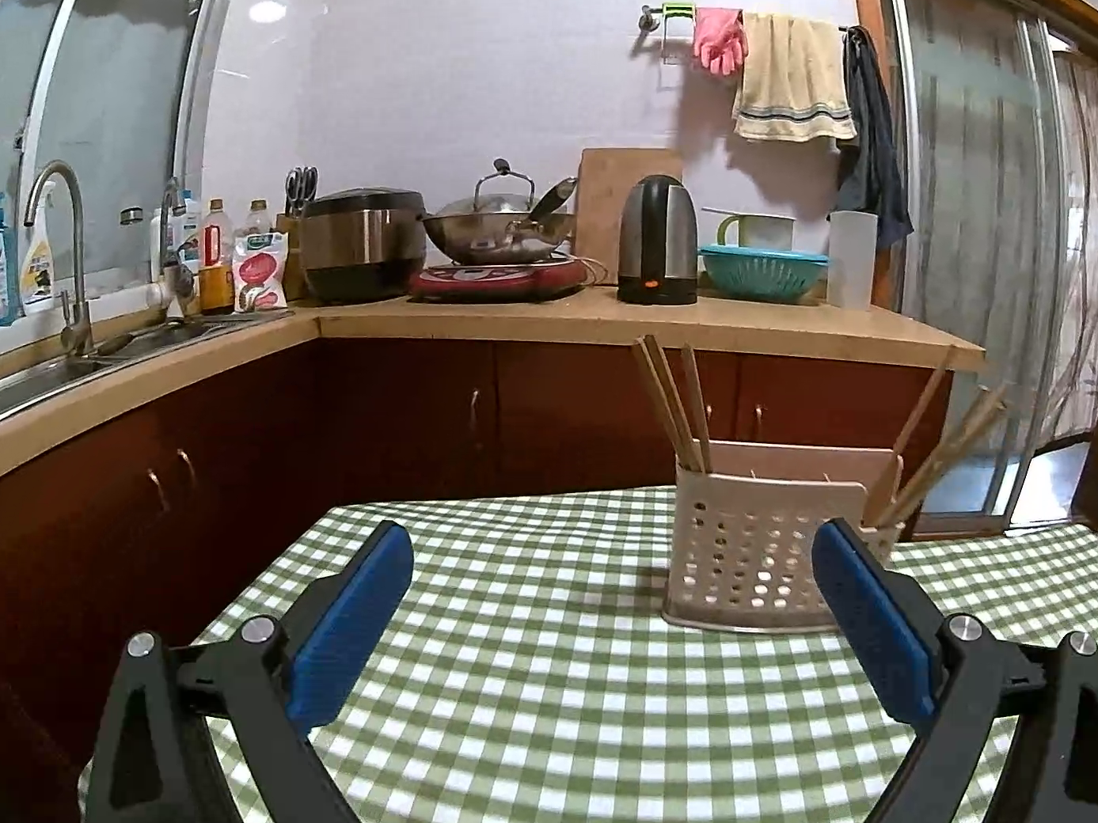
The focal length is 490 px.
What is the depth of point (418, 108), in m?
1.147
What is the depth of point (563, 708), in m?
0.280
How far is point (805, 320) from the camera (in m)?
0.737
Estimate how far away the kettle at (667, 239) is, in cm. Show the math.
Physical size ~ 13.8 cm
Endpoints: (619, 238), (697, 241)
Size in pixels = sqrt((697 - 619)**2 + (241 - 238)**2) = 78 px
Distance = focal length * physical size / size in pixels = 490 * 13.8 / 78 = 86.7 cm
